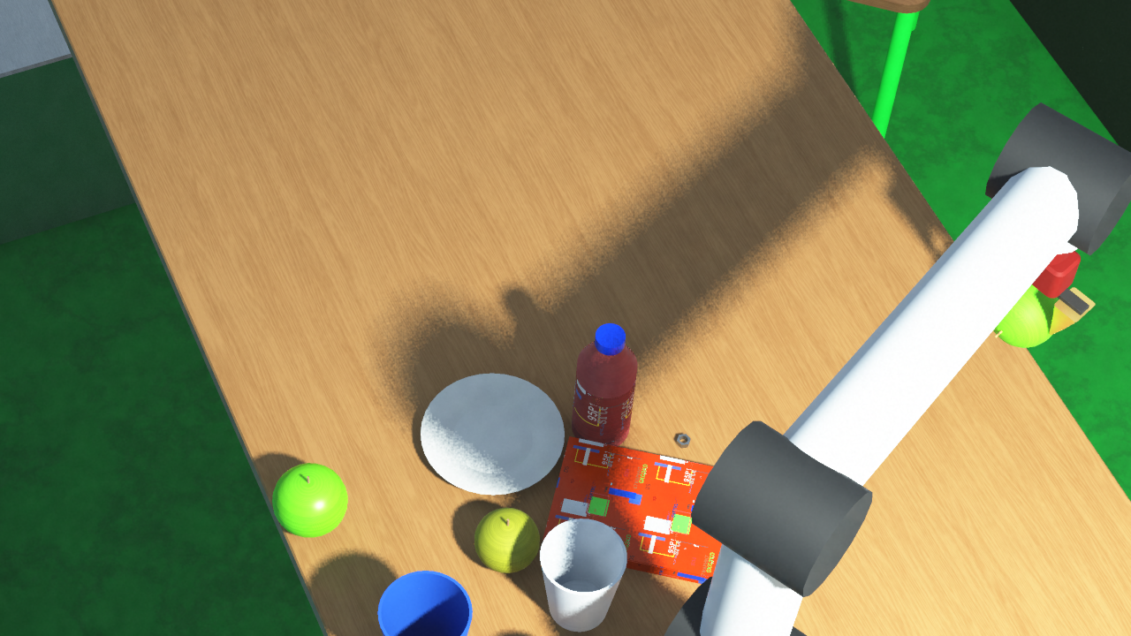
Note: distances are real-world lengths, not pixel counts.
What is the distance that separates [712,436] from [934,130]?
157.5 cm

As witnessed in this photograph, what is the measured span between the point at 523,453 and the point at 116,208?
148.5 centimetres

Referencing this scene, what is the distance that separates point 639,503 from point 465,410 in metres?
0.21

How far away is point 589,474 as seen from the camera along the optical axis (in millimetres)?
2328

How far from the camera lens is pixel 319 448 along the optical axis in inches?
92.50

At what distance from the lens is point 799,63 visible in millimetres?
2690

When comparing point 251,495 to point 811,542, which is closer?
point 811,542

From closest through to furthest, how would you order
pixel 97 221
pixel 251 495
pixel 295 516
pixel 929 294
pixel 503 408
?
pixel 929 294, pixel 295 516, pixel 503 408, pixel 251 495, pixel 97 221

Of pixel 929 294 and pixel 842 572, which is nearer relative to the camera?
pixel 929 294

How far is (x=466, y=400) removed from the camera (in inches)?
93.72

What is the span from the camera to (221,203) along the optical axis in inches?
99.54

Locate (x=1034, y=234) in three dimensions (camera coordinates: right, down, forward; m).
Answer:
(0.422, -0.075, 2.045)

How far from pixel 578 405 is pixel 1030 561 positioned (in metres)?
0.49

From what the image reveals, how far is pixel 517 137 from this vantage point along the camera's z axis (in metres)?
2.60

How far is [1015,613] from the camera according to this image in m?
2.28

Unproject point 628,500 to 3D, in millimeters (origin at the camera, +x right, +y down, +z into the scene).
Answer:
(64, 186, 2312)

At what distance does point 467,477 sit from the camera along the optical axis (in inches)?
91.50
